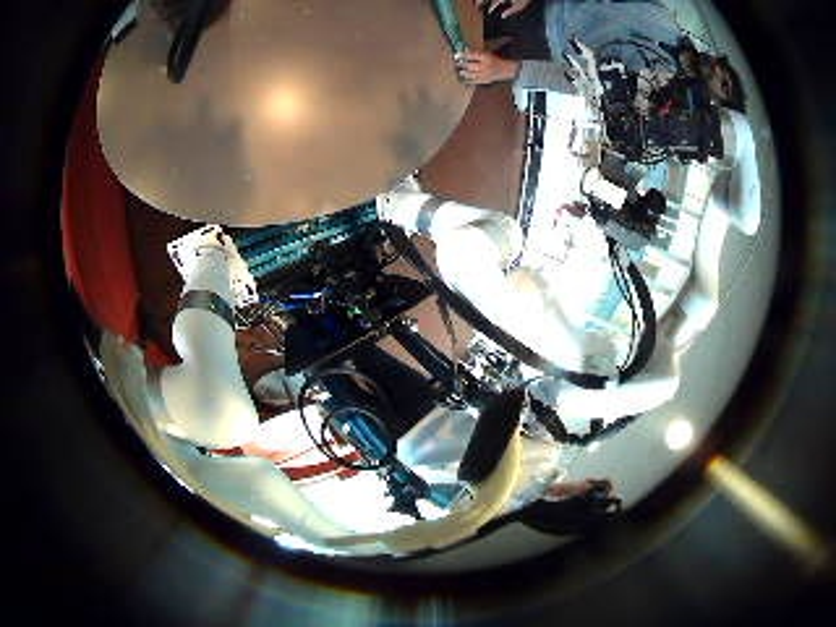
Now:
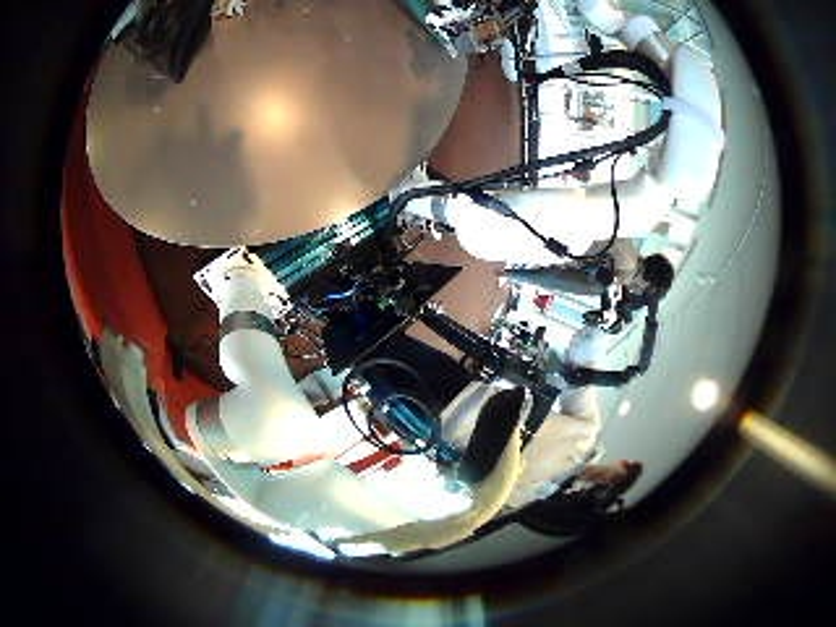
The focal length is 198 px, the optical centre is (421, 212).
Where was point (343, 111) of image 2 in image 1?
[344, 107]
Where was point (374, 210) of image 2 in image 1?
[360, 213]
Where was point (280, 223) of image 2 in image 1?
[260, 208]
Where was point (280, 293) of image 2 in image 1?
[248, 282]
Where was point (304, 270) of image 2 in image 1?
[277, 262]
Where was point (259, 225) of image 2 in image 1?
[244, 209]
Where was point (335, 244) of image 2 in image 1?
[313, 241]
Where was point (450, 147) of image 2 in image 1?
[449, 165]
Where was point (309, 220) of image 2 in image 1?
[289, 211]
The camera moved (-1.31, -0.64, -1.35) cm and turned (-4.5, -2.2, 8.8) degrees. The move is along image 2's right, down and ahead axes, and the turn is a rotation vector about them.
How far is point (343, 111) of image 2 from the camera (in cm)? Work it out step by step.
Same point in image 1: (344, 107)
Lens distortion: too large to triangulate
Depth: about 29.2 cm
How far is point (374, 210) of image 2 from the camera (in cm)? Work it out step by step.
Same point in image 1: (360, 213)
Lens distortion: small
With the camera's turn undone = (360, 213) rotated by (4.5, 2.2, -8.8) degrees = (368, 206)
Disparity in x = 368 - 374 = -6 px, too small to triangulate
Depth: about 47.8 cm
